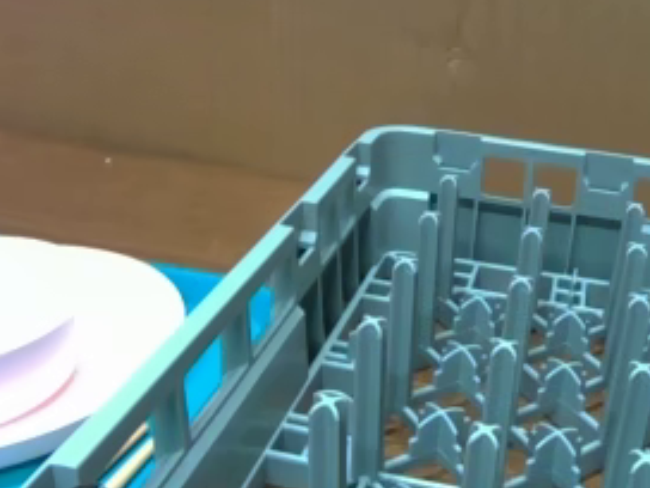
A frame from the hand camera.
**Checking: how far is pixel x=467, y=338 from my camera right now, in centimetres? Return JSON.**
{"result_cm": 42.9}

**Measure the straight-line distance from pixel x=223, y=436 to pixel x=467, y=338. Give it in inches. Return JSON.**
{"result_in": 6.7}

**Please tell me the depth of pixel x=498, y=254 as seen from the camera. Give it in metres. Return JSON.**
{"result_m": 0.500}

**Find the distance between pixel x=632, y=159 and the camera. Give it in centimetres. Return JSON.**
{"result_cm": 43.9}

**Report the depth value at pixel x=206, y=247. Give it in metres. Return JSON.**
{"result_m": 0.566}

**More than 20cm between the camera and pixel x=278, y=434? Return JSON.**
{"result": true}

